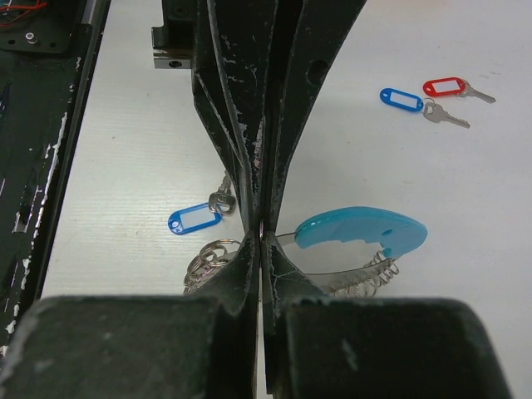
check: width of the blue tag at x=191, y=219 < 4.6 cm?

Yes.

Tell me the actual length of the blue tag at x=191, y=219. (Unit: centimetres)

The physical length of the blue tag at x=191, y=219 comes to roughly 4.1 cm.

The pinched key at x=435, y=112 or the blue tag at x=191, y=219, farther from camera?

Between the pinched key at x=435, y=112 and the blue tag at x=191, y=219, the greater distance from the camera belongs to the pinched key.

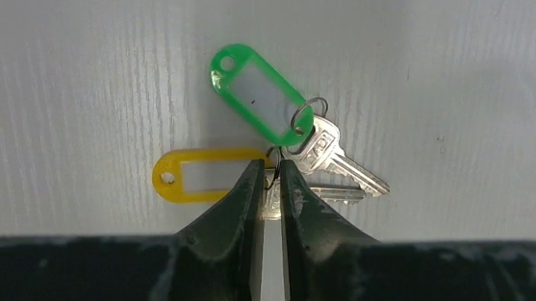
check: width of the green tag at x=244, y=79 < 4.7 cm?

Yes.

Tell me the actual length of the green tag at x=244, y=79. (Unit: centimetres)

The physical length of the green tag at x=244, y=79 comes to roughly 4.8 cm.

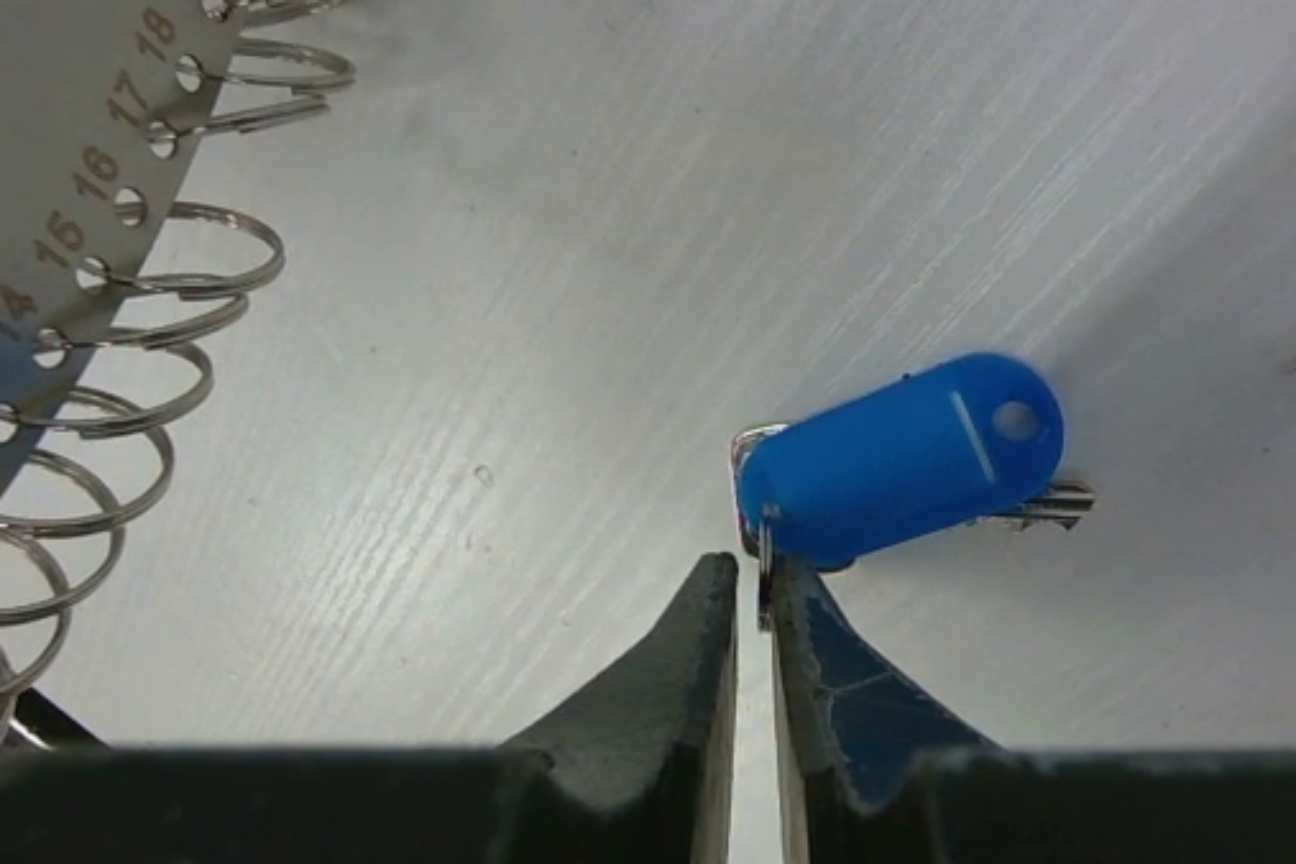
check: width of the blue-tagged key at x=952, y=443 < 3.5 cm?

Yes.

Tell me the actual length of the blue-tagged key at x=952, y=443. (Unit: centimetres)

The physical length of the blue-tagged key at x=952, y=443 comes to roughly 4.7 cm.

